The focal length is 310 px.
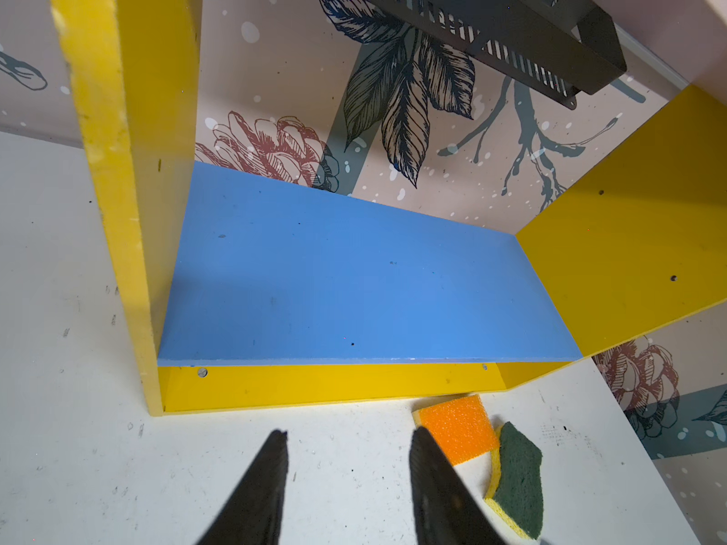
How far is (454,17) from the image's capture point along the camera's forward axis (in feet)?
1.012

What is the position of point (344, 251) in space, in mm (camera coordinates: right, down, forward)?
(-22, -22, 334)

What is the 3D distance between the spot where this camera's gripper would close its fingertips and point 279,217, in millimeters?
259

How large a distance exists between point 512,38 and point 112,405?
536 mm

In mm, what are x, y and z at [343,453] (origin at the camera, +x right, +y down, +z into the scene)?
(-24, 198, 362)

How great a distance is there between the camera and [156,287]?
0.160 m

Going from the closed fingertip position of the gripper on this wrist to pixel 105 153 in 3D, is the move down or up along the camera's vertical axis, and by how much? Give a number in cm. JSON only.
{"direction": "up", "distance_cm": 8.2}

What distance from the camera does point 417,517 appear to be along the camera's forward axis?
0.291ft

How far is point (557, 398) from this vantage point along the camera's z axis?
1.903 feet

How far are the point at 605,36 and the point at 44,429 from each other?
72.9cm

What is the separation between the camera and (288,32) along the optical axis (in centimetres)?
40.9

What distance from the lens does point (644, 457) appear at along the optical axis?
1.965 feet

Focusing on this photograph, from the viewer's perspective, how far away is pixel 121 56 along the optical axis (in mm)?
70

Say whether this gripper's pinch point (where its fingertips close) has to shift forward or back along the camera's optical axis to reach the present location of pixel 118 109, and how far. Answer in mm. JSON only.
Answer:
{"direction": "back", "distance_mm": 18}

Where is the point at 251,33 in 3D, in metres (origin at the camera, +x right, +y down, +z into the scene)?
(-0.152, -0.302, 0.399)

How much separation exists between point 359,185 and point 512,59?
0.337 m

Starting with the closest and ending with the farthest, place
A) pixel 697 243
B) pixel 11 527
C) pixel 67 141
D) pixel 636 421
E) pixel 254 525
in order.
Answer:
pixel 254 525
pixel 11 527
pixel 697 243
pixel 67 141
pixel 636 421

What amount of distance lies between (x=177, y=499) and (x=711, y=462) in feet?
2.797

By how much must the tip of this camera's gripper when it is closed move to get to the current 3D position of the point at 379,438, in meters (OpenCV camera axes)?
(0.024, 0.146, 0.295)

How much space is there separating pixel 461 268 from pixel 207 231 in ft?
1.011

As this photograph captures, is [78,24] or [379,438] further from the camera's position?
[379,438]

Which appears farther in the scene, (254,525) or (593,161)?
(593,161)

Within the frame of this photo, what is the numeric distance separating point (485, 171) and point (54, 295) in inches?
29.57

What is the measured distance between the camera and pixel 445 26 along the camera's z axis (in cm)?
32.8

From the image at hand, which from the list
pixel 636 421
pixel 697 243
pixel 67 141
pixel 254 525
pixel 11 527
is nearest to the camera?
pixel 254 525

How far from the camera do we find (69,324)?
0.302 m
